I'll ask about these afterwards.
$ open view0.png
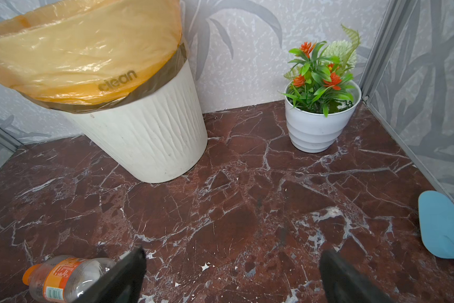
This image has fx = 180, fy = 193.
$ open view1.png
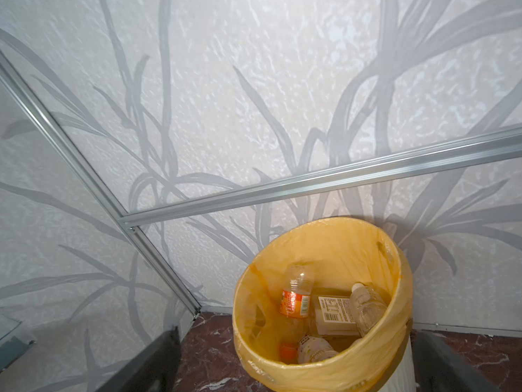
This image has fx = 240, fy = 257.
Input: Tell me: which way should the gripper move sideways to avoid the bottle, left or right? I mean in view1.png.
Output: left
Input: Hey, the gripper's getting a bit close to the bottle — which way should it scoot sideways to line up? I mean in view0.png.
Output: left
